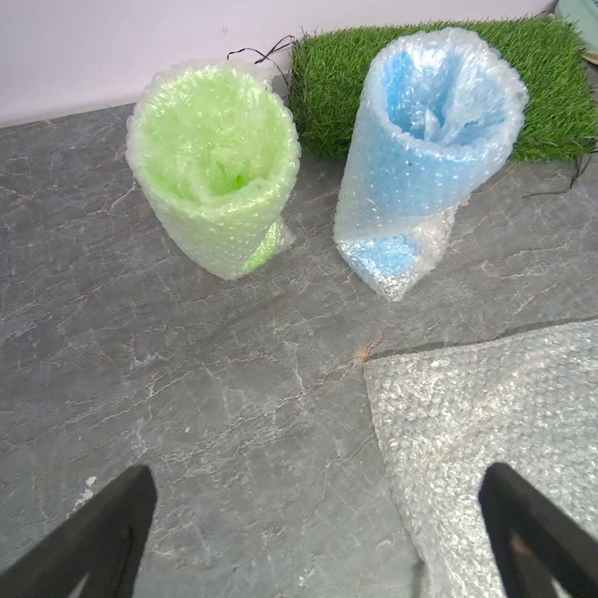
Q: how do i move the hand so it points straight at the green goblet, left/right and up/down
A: 0.063 m to the left and 0.057 m up.
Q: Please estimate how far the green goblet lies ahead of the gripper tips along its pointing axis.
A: 0.166 m.
